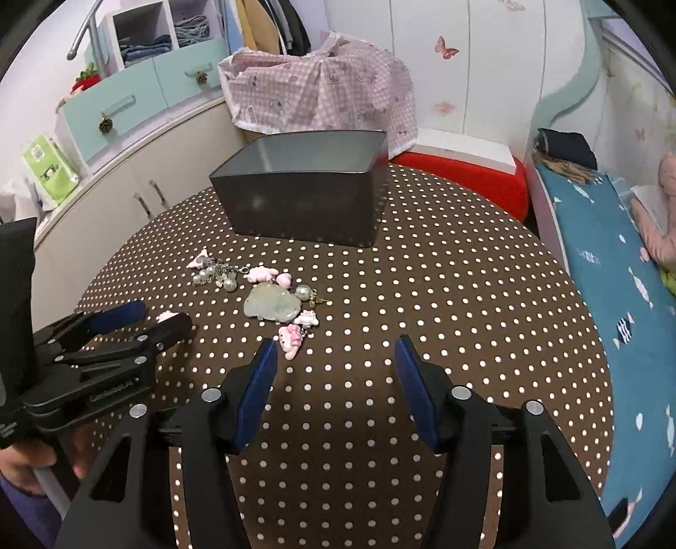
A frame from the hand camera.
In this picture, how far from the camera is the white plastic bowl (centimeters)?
Not visible.
How far away from the viewer does the jade pendant sit (centimeters)?
Approximately 17.8 centimeters.
Camera distance of the kitty charms near column 292, row 338 (centimeters)?
Approximately 15.8 centimeters.
the depth at the tin box (centimeters)?
Approximately 18.7 centimeters.
How far does the point at column 213, row 350 sit from the point at column 148, row 168 (centimeters)?
Approximately 81.8 centimeters.
